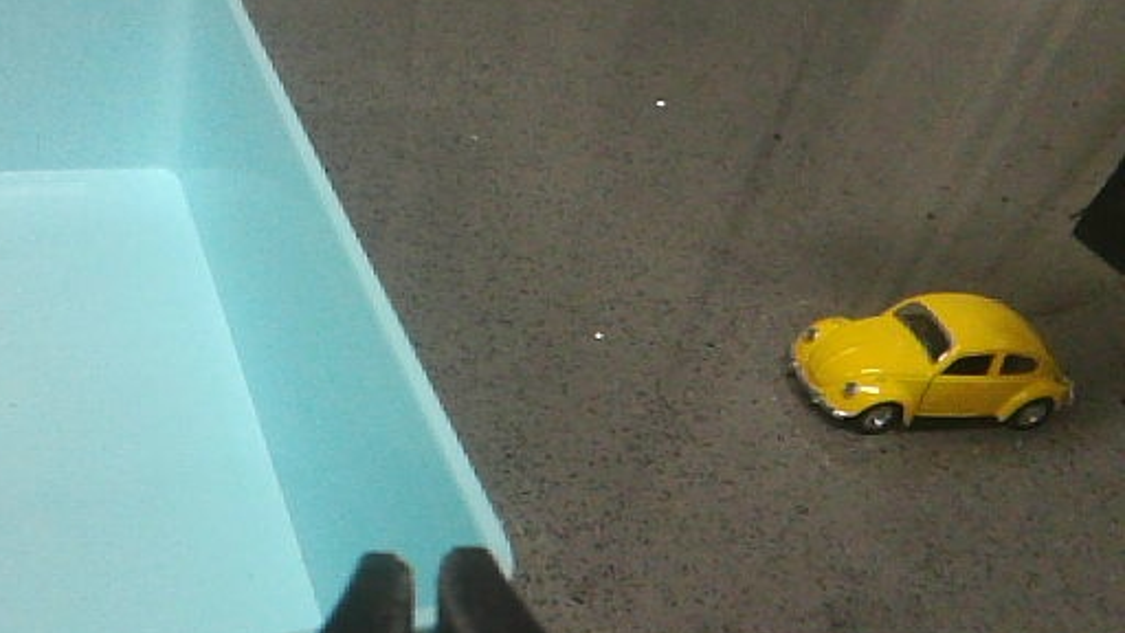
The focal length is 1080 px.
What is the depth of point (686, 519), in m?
0.370
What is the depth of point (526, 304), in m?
0.449
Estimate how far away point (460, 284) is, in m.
0.451
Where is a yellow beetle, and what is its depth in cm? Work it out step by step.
Position in the image: (941, 354)
Edges: (930, 295), (933, 414)
Span in pixels = sqrt((933 - 930)^2 + (414 - 295)^2) = 119 px
True span ≈ 4.8 cm
Depth = focal length * true span / span in pixels = 1080 * 4.8 / 119 = 43.6 cm
